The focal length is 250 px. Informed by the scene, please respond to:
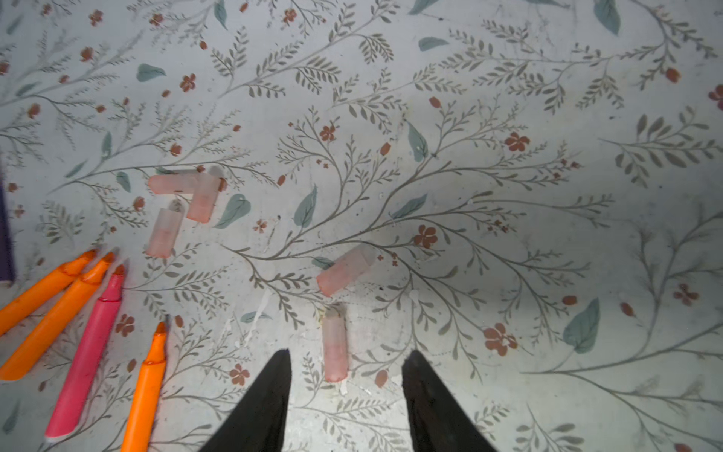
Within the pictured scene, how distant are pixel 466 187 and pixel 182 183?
0.21 meters

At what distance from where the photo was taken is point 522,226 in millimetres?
169

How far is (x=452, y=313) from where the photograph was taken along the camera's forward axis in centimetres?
16.8

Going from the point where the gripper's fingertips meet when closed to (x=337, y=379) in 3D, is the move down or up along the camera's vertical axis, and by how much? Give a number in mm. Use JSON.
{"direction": "down", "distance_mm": 51}

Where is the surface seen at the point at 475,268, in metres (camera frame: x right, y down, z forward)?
(0.086, 0.030, 0.170)

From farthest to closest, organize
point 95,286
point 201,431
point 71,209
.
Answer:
point 71,209 > point 95,286 > point 201,431

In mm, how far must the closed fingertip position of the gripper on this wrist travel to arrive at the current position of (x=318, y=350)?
92

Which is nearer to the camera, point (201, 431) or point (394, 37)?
point (201, 431)

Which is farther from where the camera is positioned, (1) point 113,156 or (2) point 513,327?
(1) point 113,156

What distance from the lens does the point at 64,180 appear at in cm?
23.4

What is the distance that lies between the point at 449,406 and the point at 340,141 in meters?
0.17

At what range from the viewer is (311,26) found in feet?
0.72

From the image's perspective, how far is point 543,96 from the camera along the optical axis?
7.11 inches

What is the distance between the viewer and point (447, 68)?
195mm

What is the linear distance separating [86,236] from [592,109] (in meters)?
0.41

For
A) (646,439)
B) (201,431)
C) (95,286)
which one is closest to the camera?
(646,439)

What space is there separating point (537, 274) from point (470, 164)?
8.1cm

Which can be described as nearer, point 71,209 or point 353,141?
point 353,141

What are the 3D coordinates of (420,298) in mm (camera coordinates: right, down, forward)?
(49, 50, 172)

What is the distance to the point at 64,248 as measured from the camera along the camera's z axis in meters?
0.22

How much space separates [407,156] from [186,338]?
8.31 inches

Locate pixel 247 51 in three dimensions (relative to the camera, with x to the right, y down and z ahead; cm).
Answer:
(-9.0, -14.2, 22.6)

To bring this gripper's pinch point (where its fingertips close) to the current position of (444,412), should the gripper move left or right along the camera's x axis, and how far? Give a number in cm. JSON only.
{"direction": "right", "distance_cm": 2.6}

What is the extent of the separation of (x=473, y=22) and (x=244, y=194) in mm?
221

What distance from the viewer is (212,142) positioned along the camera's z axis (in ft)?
0.71

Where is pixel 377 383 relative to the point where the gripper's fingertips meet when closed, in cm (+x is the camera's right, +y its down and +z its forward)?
(2.1, 5.1, 7.3)

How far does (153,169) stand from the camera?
221 millimetres
